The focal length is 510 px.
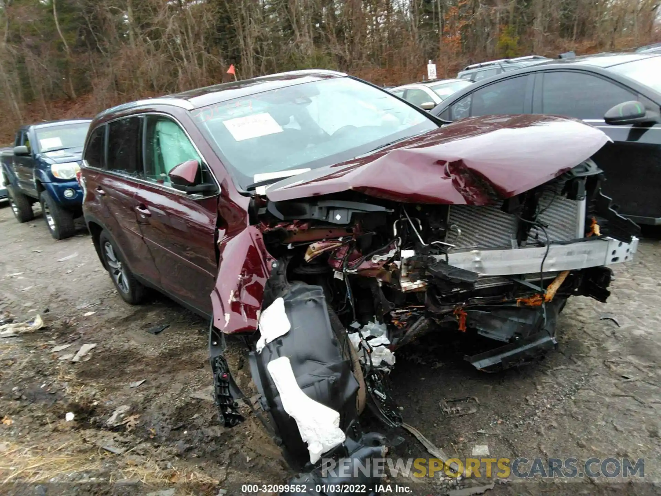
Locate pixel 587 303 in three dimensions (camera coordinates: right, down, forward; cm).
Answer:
(188, 41, 371)

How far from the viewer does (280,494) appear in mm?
2426

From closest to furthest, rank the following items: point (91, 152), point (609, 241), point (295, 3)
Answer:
point (609, 241), point (91, 152), point (295, 3)

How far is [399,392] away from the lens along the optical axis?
3.02m

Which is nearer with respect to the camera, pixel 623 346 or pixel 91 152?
pixel 623 346

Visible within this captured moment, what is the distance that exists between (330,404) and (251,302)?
639mm

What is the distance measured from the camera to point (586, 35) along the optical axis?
2272cm

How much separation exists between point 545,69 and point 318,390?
14.0ft

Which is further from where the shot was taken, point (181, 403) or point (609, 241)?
point (181, 403)

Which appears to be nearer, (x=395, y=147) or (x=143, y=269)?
(x=395, y=147)

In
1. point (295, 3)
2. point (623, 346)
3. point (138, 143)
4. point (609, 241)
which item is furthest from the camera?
point (295, 3)

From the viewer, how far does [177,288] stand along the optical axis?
12.8 ft

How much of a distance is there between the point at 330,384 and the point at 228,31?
23132mm

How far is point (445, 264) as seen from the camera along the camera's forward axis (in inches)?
92.7

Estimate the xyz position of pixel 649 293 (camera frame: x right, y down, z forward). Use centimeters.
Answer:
(235, 34, 373)

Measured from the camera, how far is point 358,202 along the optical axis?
2406 millimetres

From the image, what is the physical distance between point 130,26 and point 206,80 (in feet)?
15.7

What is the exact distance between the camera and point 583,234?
2559mm

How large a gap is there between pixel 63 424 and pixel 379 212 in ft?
8.43

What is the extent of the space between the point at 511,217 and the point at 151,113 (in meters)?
2.78

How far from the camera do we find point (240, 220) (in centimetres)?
281

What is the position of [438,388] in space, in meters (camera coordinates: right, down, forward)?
(0.65, 0.84, 3.03)

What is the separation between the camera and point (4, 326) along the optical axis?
16.8ft
